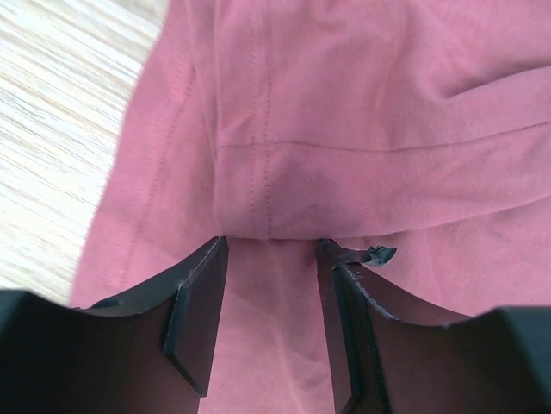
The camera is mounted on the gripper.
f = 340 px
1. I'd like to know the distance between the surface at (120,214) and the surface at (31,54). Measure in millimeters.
They're about 79 mm apart.
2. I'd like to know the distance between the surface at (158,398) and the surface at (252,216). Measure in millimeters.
They're about 83 mm apart.
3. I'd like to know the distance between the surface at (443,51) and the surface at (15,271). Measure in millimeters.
They're about 217 mm apart.
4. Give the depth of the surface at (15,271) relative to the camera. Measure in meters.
0.160 m or so.
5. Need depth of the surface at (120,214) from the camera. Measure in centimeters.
The depth is 15.3 cm.
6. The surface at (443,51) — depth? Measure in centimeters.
The surface at (443,51) sits about 13.7 cm away.
